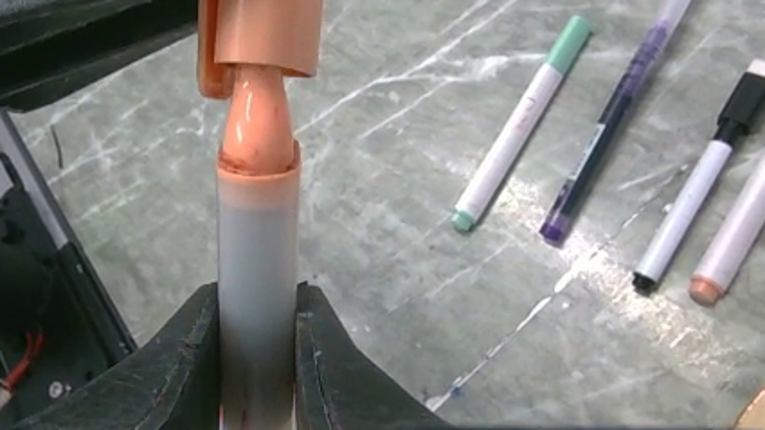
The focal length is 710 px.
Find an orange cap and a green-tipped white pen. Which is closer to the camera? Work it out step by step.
Orange cap: pixel (260, 8), depth ~ 10.9 cm
Green-tipped white pen: pixel (508, 146), depth ~ 35.1 cm
Comparison: 10.9 < 35.1
Closer to the camera: orange cap
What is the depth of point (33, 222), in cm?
52.2
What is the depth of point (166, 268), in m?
0.449
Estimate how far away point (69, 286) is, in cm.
47.7
